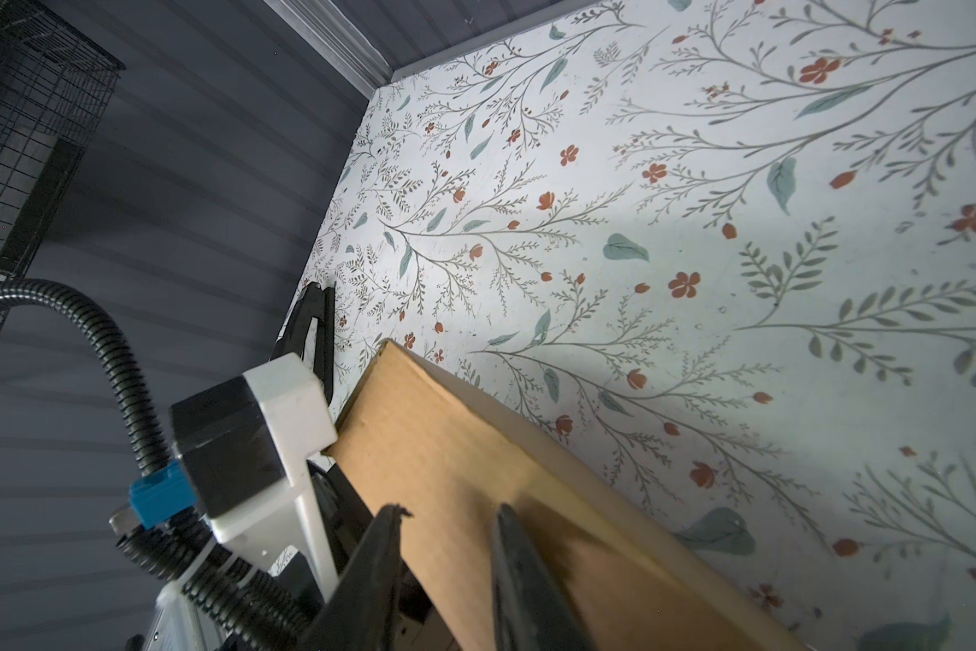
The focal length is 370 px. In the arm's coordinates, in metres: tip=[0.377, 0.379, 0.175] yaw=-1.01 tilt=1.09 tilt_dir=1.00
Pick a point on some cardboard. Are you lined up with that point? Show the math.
Cardboard: at (434, 449)
Going straight down, the gripper lands at: (458, 524)
Error right in the picture ≈ -0.009 m
Error up in the picture ≈ 0.019 m
Picture right, in the arm's axes = (cos(yaw), sin(yaw)) = (cos(-1.01), sin(-1.01)) = (0.532, -0.847)
Picture up, in the arm's axes = (-sin(yaw), cos(yaw)) = (0.847, 0.532)
Move = error right * picture right + error up * picture up = -0.009 * (0.532, -0.847) + 0.019 * (0.847, 0.532) = (0.011, 0.018) m
New position = tip + move = (0.377, 0.379) + (0.011, 0.018) = (0.388, 0.397) m
Length of the move = sqrt(0.011^2 + 0.018^2) = 0.021 m
Lined up (within 0.02 m)? 0.021 >= 0.02, so no
